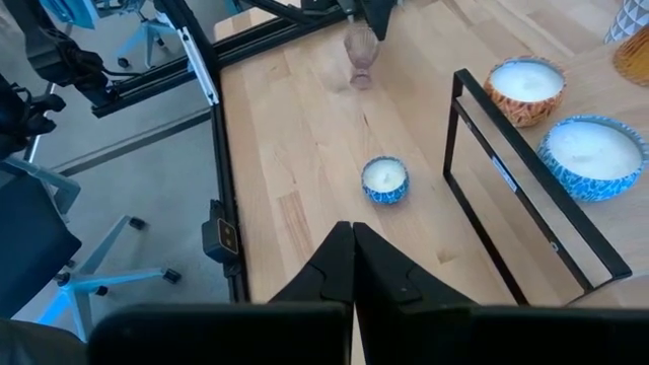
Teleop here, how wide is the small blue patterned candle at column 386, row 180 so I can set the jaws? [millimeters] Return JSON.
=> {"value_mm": 60}
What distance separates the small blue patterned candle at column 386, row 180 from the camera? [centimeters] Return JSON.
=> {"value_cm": 43.4}
